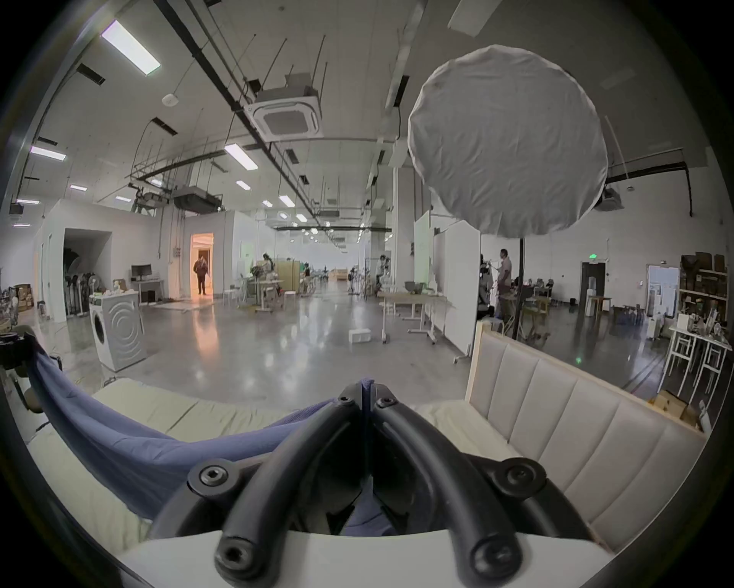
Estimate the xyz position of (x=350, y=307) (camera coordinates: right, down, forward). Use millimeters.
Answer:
(-454, 359, 5795)

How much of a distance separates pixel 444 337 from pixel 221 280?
6.654 meters

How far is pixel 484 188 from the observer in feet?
2.469

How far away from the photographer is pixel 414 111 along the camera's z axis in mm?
647

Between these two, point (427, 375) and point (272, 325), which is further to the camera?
point (272, 325)

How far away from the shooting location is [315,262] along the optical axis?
24.699 ft

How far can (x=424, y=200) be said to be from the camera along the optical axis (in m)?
5.610

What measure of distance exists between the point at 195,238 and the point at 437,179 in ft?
26.439

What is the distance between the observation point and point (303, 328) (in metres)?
3.836

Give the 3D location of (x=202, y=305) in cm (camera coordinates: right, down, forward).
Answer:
(-473.5, 33.0, 508.8)

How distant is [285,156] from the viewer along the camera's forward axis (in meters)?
6.175

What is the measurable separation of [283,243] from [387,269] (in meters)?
3.801

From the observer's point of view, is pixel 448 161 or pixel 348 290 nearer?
pixel 448 161

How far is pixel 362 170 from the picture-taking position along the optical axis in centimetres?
707.3

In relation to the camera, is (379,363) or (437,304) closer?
(379,363)

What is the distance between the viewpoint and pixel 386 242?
7539 millimetres

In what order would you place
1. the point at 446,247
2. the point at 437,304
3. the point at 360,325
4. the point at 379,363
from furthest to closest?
1. the point at 360,325
2. the point at 437,304
3. the point at 446,247
4. the point at 379,363

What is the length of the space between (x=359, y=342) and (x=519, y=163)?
9.696ft

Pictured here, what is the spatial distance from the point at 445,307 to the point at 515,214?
2.664 m

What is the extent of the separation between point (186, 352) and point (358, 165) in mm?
7359

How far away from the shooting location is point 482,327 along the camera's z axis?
851 millimetres

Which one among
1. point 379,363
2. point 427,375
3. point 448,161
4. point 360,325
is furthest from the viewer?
point 360,325

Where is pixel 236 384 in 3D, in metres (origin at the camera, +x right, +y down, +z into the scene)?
(-1.278, 0.884, 1.763)
